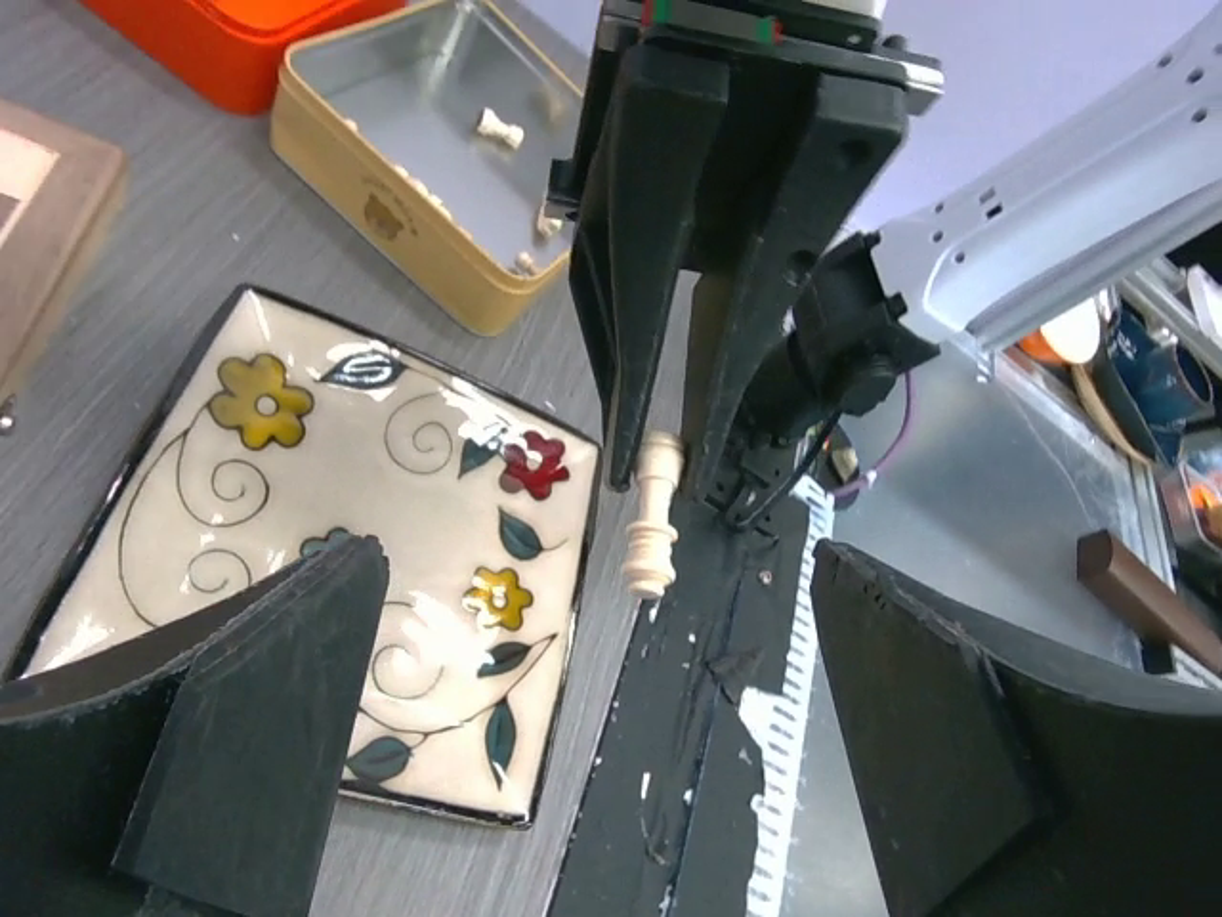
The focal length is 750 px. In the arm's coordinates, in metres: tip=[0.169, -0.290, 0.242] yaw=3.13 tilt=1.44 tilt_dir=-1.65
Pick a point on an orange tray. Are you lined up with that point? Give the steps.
Orange tray: pixel (222, 46)
Going straight down, the gripper lands at: (344, 746)
Error right in the image ≈ -0.136 m
Error up in the image ≈ 0.331 m
Image right, in the arm's axes = (cos(yaw), sin(yaw)) = (cos(3.13), sin(3.13)) = (-1.000, 0.012)
Image up, in the arm's axes = (-sin(yaw), cos(yaw)) = (-0.012, -1.000)
Move = error right × image right + error up × image up = -0.136 × (-1.000, 0.012) + 0.331 × (-0.012, -1.000) = (0.132, -0.333) m
New position = tip + move = (0.169, -0.290) + (0.132, -0.333) = (0.301, -0.623) m
Distance to move = √(0.132² + (-0.333)²) = 0.358 m
Lined up (within 0.02 m)? 0.358 ≥ 0.02, so no
